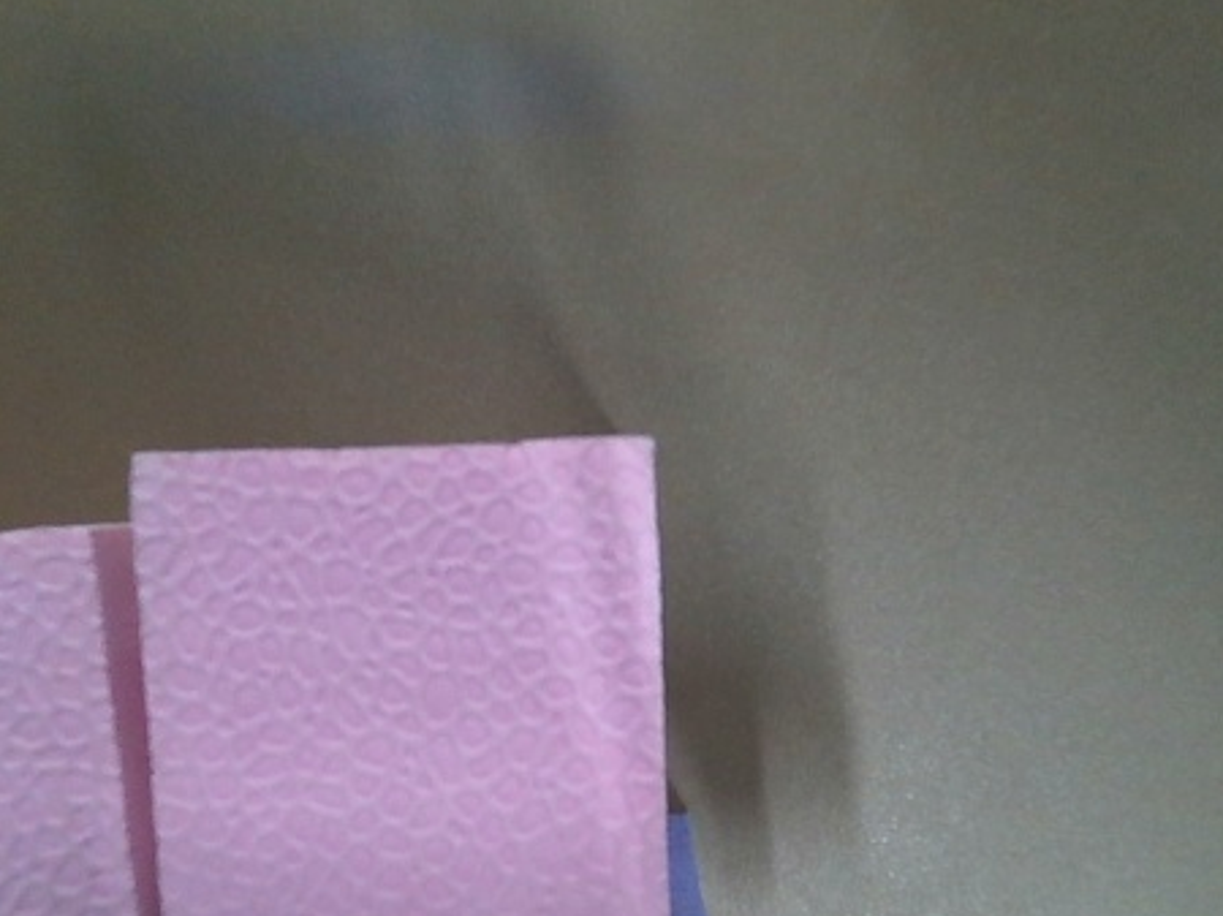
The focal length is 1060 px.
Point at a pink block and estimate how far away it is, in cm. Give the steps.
Pixel: (403, 642)
Edges: (152, 711), (662, 693)
Size in the image = sqrt((662 - 152)**2 + (711 - 693)**2) = 510 px
Real size ~ 5.8 cm
Distance = focal length * real size / size in the image = 1060 * 5.8 / 510 = 12.1 cm
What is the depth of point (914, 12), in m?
0.18
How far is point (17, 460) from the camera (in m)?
0.18
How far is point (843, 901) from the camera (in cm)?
18.6
